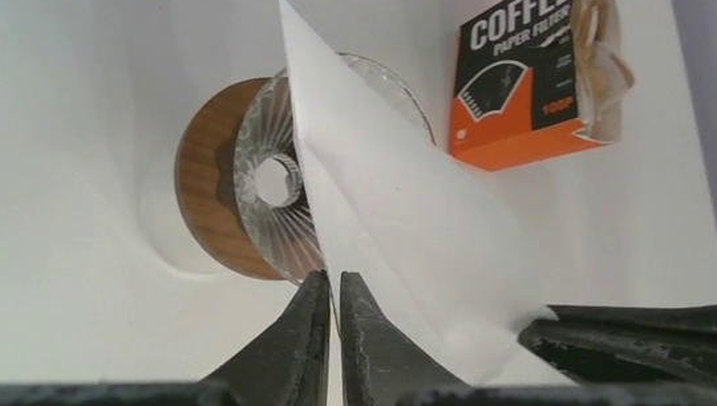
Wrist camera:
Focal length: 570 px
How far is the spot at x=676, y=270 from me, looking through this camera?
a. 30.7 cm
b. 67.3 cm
b
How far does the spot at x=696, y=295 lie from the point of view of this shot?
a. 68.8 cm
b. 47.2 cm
a
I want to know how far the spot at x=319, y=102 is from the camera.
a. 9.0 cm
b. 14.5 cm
b
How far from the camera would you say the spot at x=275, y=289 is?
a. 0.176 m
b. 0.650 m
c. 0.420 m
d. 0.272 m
c
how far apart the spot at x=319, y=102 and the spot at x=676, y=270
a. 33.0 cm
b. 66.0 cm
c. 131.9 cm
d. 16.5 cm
b
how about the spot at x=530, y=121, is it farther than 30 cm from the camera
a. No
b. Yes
b
